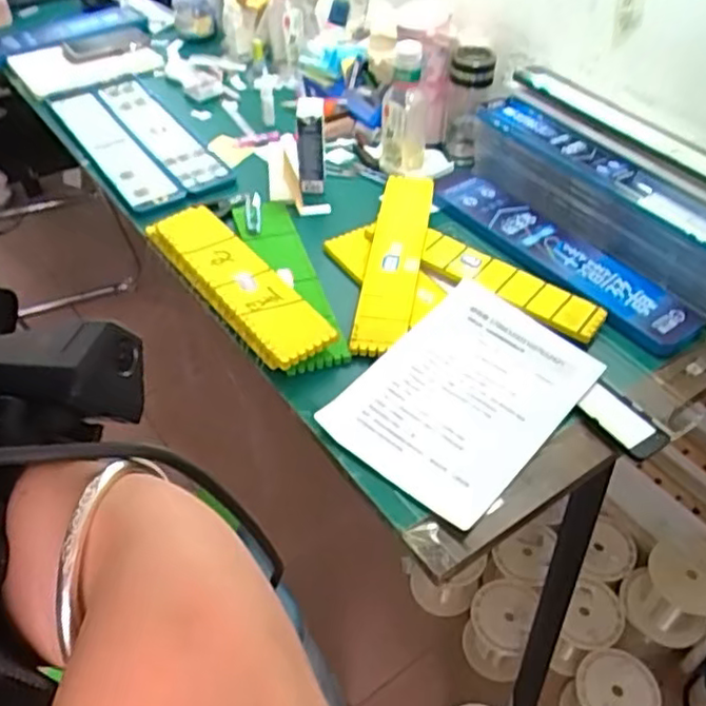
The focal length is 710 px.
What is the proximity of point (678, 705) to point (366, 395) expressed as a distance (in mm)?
974

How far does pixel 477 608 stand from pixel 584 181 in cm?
80.0

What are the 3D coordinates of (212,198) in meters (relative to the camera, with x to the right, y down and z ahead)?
(-0.222, -0.244, 1.120)

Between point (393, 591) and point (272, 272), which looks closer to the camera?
point (272, 272)

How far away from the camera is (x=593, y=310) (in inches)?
36.36

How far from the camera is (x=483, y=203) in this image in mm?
1119

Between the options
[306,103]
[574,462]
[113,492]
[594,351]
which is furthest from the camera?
[306,103]

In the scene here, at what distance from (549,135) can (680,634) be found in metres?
0.89

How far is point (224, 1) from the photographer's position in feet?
4.41

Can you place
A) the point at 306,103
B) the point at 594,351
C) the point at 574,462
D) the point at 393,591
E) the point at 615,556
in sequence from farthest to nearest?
the point at 393,591, the point at 615,556, the point at 306,103, the point at 594,351, the point at 574,462

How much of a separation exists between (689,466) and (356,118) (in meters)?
0.82

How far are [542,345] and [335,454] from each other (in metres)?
0.31

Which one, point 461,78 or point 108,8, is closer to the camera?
point 461,78

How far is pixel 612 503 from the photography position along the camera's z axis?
4.722 feet

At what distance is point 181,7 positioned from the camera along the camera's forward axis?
1.43 meters

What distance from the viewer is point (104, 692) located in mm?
146

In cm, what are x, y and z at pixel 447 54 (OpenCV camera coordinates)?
(15.3, -48.5, 115.0)

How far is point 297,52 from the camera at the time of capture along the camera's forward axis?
1.34 meters

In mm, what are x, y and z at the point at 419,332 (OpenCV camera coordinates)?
(85, -26, 904)

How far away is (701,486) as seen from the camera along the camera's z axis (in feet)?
3.79

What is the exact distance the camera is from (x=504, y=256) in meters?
1.01

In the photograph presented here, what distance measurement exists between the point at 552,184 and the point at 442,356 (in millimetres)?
382

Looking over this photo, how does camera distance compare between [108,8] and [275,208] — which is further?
[108,8]
